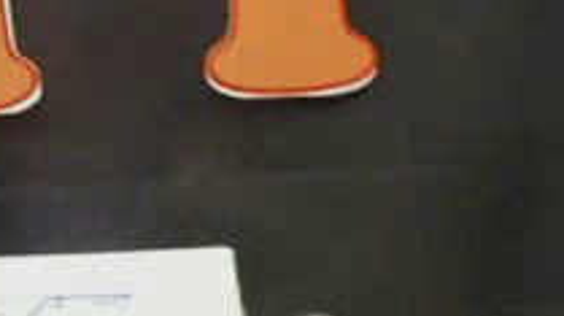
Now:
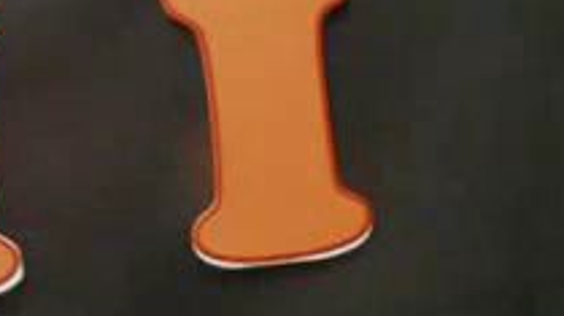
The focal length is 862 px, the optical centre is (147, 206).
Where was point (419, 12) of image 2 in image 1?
out of view
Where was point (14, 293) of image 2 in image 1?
[30, 113]
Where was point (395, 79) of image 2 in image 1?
out of view
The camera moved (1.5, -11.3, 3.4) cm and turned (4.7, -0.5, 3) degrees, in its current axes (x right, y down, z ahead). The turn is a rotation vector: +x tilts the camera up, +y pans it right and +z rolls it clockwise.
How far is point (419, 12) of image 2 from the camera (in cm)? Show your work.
Same point in image 1: out of view, so can't triangulate
Depth by eye ≈ 77.2 cm
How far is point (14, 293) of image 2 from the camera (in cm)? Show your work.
Same point in image 1: (30, 113)
Lens distortion: too large to triangulate
Depth by eye ≈ 79.7 cm
